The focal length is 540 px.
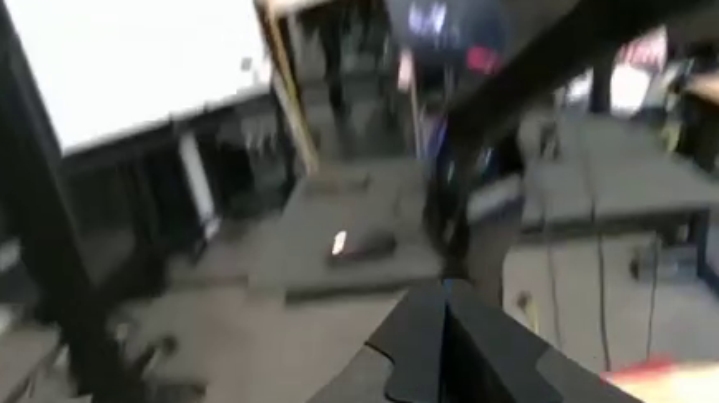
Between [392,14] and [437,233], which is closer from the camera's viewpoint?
[437,233]

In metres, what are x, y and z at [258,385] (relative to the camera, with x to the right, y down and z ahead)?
(-0.384, 0.708, 2.064)

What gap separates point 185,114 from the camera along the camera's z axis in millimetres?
2770

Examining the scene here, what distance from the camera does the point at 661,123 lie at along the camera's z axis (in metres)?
2.66

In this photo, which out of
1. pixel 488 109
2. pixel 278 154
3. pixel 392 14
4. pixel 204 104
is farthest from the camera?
pixel 278 154

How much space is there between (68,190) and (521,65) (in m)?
2.49

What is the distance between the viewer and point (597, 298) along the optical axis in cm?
219.7

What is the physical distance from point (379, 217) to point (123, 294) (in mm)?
2087

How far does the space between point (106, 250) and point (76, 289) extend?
159.8cm

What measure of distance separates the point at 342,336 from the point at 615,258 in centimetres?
133.3

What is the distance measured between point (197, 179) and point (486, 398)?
326.2 cm

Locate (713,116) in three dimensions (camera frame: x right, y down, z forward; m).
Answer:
(1.309, -0.316, 1.888)

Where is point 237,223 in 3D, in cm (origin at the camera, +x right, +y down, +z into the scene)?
(-80.2, 14.7, 358.3)

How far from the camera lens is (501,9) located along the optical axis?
2.606 feet

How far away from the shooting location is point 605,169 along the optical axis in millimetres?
937

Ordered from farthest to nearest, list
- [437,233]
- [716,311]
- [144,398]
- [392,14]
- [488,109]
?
[716,311], [392,14], [144,398], [437,233], [488,109]

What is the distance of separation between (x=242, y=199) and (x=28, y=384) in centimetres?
153.6

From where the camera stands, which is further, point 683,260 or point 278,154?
point 278,154

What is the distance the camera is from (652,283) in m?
2.22

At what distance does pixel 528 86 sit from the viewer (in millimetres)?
347

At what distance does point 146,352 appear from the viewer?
2.23m

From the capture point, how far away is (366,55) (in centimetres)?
342.2

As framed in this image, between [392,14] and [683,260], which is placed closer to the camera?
[392,14]
